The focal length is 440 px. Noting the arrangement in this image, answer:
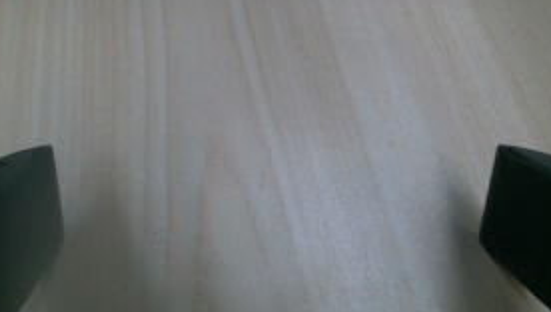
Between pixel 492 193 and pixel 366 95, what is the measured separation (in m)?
0.04

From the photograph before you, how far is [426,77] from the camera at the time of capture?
0.12 m

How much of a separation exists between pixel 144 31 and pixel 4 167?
0.06m

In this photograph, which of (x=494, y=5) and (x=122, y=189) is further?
(x=494, y=5)

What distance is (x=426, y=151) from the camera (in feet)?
0.36

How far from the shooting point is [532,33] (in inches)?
5.06

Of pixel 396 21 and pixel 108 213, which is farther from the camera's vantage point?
pixel 396 21

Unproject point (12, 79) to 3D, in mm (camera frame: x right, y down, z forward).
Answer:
(-70, -20, 108)

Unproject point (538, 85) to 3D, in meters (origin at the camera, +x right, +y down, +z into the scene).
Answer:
(0.069, -0.019, 0.121)

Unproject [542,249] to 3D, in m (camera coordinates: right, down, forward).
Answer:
(0.043, 0.015, 0.076)

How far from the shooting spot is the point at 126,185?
0.10 meters

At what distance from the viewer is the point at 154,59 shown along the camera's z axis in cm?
11.5

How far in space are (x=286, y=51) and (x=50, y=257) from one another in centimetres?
7.8

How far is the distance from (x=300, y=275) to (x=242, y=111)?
42 millimetres

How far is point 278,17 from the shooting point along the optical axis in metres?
0.12

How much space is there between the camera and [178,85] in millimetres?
112

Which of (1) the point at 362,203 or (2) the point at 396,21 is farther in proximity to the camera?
(2) the point at 396,21

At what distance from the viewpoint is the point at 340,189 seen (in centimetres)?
10.3

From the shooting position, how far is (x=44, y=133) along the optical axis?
0.10 metres

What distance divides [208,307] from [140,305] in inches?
0.55

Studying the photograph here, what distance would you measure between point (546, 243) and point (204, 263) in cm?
6.2
